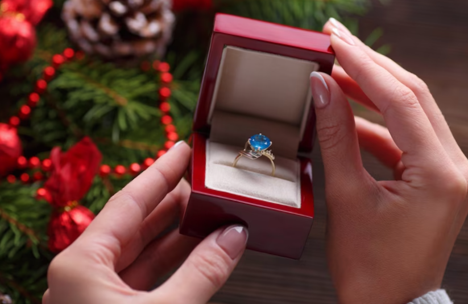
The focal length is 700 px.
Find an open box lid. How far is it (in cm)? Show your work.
Pixel: (270, 45)
Edges: (206, 66), (333, 57)
Apparent size = √((333 − 206)² + (66 − 57)²) = 127 px
Physical size ≈ 5.9 cm
Depth = focal length × physical size / apparent size = 700 × 5.9 / 127 = 32.5 cm
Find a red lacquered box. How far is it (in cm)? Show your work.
Pixel: (248, 110)
Edges: (248, 248), (265, 23)
Apparent size = √((265 − 248)² + (248 − 23)²) = 226 px
Physical size ≈ 10.7 cm
Depth = focal length × physical size / apparent size = 700 × 10.7 / 226 = 33.1 cm
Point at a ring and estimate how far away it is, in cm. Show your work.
Pixel: (257, 150)
Edges: (239, 151), (272, 153)
Apparent size = √((272 − 239)² + (153 − 151)²) = 33 px
Physical size ≈ 1.6 cm
Depth = focal length × physical size / apparent size = 700 × 1.6 / 33 = 33.9 cm
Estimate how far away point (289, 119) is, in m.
0.356
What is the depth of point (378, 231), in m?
0.329
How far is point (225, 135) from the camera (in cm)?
34.9
